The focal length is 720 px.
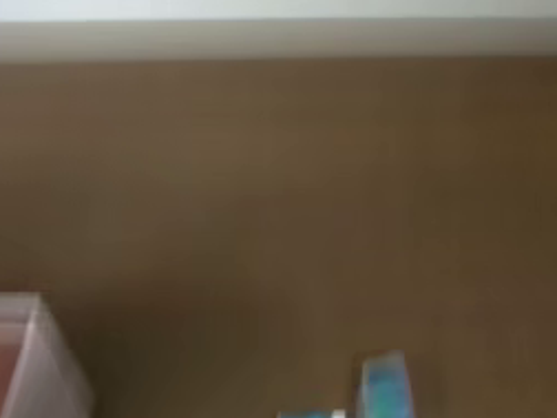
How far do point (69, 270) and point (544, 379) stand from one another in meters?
0.27

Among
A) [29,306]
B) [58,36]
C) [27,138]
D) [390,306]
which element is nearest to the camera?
[29,306]

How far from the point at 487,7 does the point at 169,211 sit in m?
0.30

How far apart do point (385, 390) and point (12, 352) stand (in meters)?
0.18

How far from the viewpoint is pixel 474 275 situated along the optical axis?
0.41 metres

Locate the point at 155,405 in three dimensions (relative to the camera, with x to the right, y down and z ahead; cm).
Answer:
(-6.2, 10.0, 37.6)

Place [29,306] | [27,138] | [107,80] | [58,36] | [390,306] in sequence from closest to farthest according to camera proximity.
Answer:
[29,306] < [390,306] < [27,138] < [107,80] < [58,36]

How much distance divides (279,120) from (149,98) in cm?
9.9

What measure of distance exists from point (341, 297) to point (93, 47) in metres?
0.30

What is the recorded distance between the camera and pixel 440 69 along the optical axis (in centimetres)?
52.9

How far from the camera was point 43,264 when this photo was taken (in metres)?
0.44

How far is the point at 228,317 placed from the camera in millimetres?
406

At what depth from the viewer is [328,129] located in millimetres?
496

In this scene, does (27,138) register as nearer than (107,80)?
Yes

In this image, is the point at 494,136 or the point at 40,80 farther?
the point at 40,80

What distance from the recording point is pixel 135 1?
22.26 inches

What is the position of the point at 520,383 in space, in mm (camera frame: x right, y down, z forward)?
(126, 91, 369)

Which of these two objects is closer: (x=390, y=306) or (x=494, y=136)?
(x=390, y=306)

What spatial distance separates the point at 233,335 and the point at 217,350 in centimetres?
1.2

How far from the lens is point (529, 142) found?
18.78 inches

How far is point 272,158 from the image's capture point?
0.48m

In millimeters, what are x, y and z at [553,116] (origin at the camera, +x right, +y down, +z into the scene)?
(194, -65, 491)

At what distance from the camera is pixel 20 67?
1.826ft
